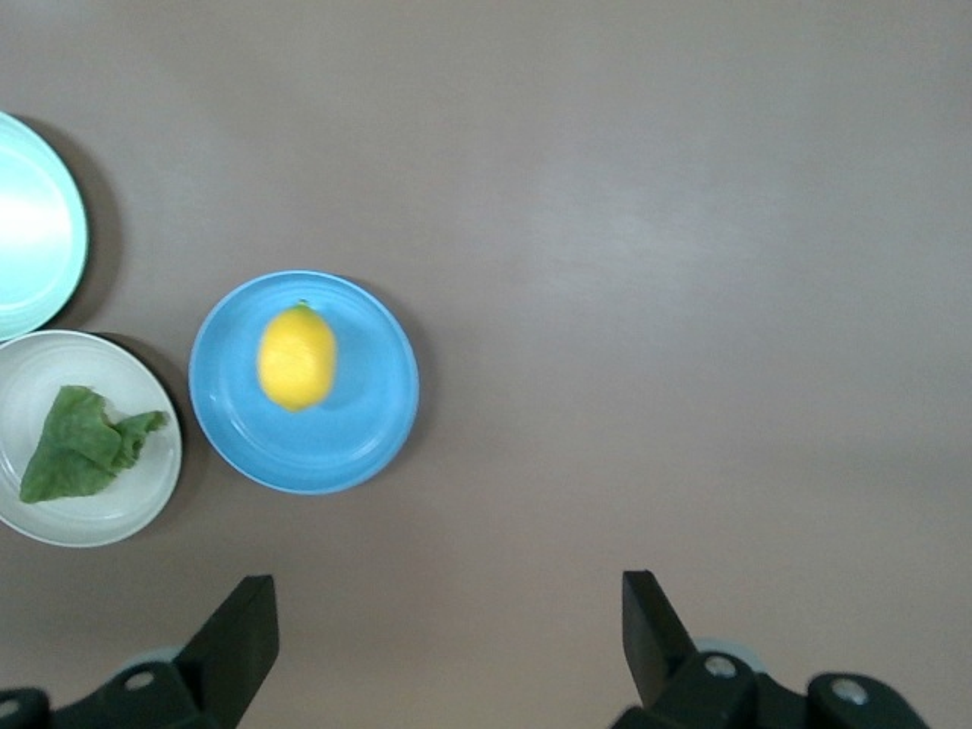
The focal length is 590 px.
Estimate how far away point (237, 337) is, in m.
0.516
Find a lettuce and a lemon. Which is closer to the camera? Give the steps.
Lettuce: at (84, 444), depth ~ 52.5 cm
Lemon: at (295, 356), depth ~ 46.7 cm
Depths: 46.7 < 52.5
Answer: lemon
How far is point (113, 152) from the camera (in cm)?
50.8
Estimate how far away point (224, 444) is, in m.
0.522
